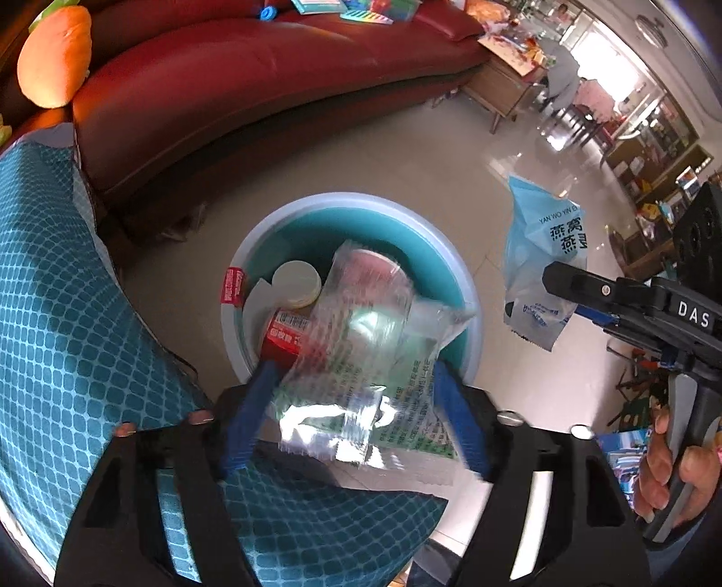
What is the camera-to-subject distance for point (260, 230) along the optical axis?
0.21 metres

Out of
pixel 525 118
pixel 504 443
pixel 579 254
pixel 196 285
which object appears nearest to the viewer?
pixel 504 443

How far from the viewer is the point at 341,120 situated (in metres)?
0.71

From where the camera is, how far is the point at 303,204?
0.761 ft

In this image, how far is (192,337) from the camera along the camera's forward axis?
1.755ft

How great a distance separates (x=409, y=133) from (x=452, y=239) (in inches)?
21.11

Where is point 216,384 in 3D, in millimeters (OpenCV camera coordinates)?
(-292, 194, 514)

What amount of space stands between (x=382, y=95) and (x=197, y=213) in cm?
66.4

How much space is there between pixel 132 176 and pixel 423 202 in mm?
817

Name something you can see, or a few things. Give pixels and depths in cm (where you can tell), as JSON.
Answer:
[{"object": "teal bin", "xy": [465, 289], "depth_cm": 24.5}, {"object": "clear wrapper", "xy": [361, 370]}]

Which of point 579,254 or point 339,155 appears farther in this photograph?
point 339,155

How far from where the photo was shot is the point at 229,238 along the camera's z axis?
25.34 inches

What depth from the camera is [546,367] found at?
0.76 m

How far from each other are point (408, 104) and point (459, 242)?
2.015 ft

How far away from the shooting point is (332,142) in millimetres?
869

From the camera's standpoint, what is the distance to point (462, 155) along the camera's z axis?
1.07 metres

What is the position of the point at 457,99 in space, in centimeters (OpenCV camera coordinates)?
(64.9, -121.6, 135.3)

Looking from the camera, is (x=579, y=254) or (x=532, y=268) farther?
(x=532, y=268)
